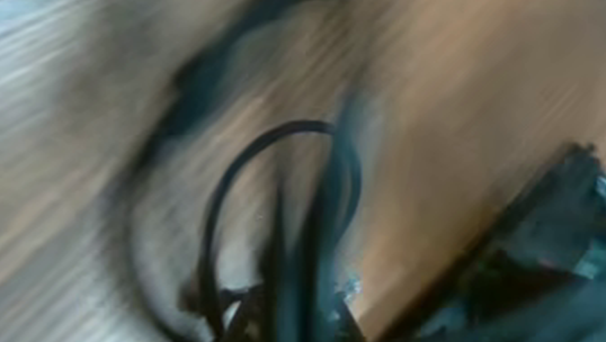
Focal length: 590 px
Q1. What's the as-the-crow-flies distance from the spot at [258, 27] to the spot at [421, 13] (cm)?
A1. 12.4 cm.

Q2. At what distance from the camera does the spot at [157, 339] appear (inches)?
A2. 12.8 in.

